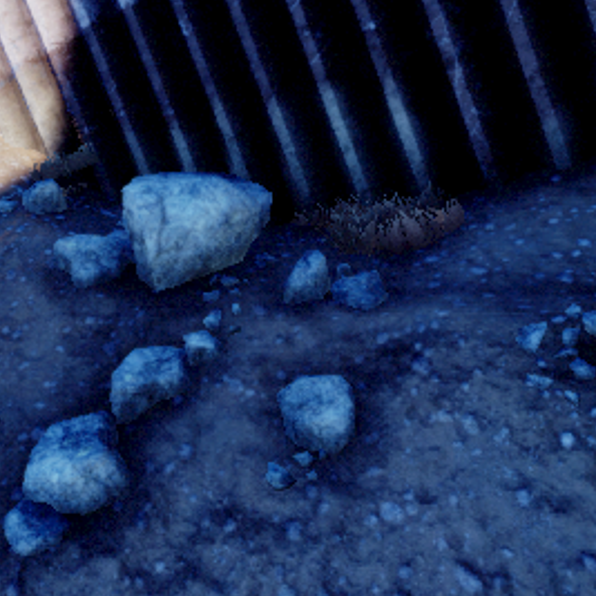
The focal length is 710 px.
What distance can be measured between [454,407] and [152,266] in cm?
212

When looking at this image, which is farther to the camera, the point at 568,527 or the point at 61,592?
the point at 61,592

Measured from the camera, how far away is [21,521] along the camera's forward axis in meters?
3.61

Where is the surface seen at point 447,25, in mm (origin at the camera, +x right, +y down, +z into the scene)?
(1106, -2076, 5377)

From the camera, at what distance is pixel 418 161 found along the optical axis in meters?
5.86

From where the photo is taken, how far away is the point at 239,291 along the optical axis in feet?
15.7

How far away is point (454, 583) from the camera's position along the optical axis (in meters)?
3.16

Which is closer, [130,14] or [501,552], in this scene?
[501,552]

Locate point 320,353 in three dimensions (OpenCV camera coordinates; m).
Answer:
(0.10, 0.29, 4.14)

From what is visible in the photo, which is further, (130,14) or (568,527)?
(130,14)

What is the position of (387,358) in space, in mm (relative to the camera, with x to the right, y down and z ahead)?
(446, 292, 3978)

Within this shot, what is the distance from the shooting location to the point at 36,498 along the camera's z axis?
12.2ft

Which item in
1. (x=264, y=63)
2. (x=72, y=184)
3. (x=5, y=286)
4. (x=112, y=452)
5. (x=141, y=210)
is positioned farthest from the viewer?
(x=72, y=184)

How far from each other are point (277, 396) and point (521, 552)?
1.35 metres

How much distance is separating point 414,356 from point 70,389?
2.06m

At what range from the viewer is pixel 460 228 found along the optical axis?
525 centimetres

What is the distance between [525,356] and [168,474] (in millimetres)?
1869

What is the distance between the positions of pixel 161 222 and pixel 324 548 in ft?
7.45

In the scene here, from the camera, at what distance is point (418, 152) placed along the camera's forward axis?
583cm

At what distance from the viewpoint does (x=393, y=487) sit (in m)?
3.50

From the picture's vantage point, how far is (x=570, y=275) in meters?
4.42

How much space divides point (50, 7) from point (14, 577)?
5242 millimetres

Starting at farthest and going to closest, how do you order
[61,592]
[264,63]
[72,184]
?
[72,184] > [264,63] > [61,592]
